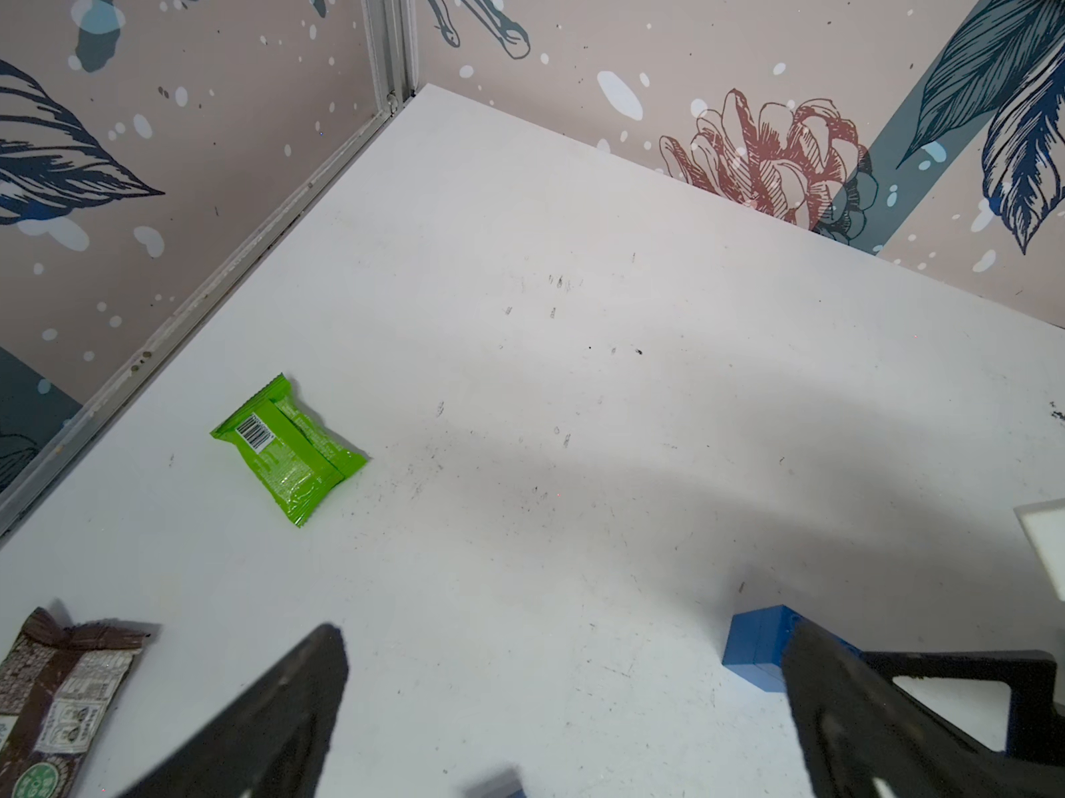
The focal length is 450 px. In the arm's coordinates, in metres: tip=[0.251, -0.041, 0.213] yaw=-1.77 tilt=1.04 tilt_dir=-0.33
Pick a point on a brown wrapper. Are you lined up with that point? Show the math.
Brown wrapper: pixel (44, 703)
Where the gripper would land if lowered vertically: (488, 673)
Error right in the picture: about -0.208 m
Error up in the picture: about -0.012 m
Picture right, in the arm's axes = (cos(yaw), sin(yaw)) = (cos(-1.77), sin(-1.77)) = (-0.198, -0.980)
Picture up, in the arm's axes = (-sin(yaw), cos(yaw)) = (0.980, -0.198)
Move = error right * picture right + error up * picture up = -0.208 * (-0.198, -0.980) + (-0.012) * (0.980, -0.198) = (0.029, 0.206) m
Target = tip + move = (0.251, -0.041) + (0.029, 0.206) = (0.280, 0.165) m
Length of the move = sqrt(0.029^2 + 0.206^2) = 0.208 m
Lined up (within 0.02 m)? 0.208 >= 0.02, so no
